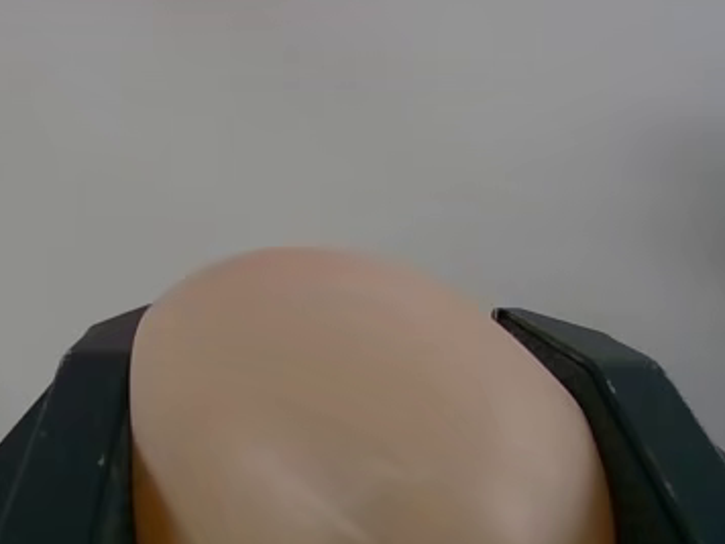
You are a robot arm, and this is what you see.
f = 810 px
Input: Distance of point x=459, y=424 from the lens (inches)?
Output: 2.6 in
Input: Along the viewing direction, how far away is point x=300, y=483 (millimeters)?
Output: 63 mm
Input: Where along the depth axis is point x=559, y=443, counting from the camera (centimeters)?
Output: 6.9 cm
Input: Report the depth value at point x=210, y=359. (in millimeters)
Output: 69 mm
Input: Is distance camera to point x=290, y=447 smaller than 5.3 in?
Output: Yes
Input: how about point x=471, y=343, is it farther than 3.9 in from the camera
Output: No
